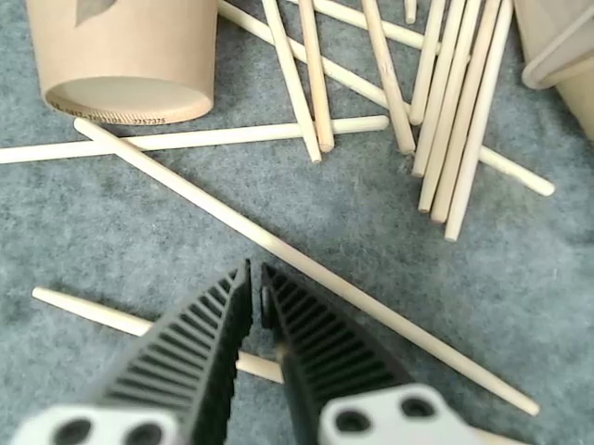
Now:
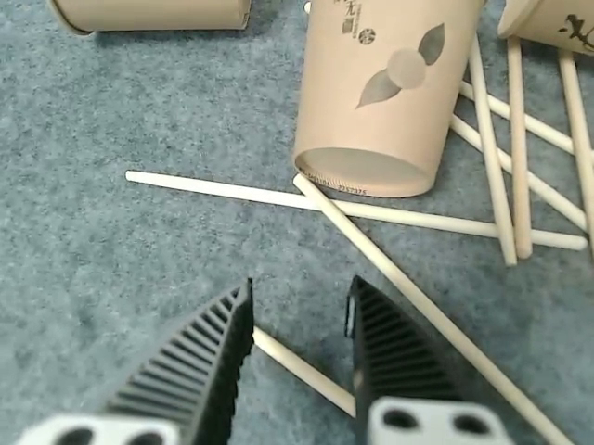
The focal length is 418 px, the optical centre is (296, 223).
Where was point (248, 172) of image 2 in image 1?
[28, 129]
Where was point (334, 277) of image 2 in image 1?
[150, 220]
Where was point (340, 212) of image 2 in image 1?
[136, 150]
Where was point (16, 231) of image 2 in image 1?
out of view
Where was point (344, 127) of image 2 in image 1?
[73, 53]
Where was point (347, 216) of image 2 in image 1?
[146, 152]
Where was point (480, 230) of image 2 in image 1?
[287, 133]
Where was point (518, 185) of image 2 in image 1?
[314, 76]
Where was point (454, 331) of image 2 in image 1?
[273, 241]
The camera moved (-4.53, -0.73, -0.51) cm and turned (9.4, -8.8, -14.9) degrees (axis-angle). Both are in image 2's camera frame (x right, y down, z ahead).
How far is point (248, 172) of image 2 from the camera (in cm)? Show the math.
Same point in image 1: (28, 129)
Lens distortion: small
With the camera's turn undone = (28, 129) rotated by (-9.4, 8.8, 14.9) degrees = (138, 152)
Disparity in x = 138 - 248 = -110 px
Pixels from centre = 138 - 296 = -158 px
Depth = (focal length * move right - pixels from centre * move ahead) / disparity = (418 * (-4.53) - (-158) * (-0.51)) / (-110) = (-1893.54 - 80.58) / (-110) = -1974.12 / (-110) = 17.9 cm
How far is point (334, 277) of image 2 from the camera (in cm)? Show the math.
Same point in image 1: (150, 220)
Lens distortion: small
With the camera's turn undone = (150, 220) rotated by (-9.4, 8.8, 14.9) degrees = (214, 259)
Disparity in x = 214 - 334 = -120 px
Pixels from centre = 214 - 296 = -82 px
Depth = (focal length * move right - pixels from centre * move ahead) / disparity = (418 * (-4.53) - (-82) * (-0.51)) / (-120) = (-1893.54 - 41.82) / (-120) = -1935.36 / (-120) = 16.1 cm
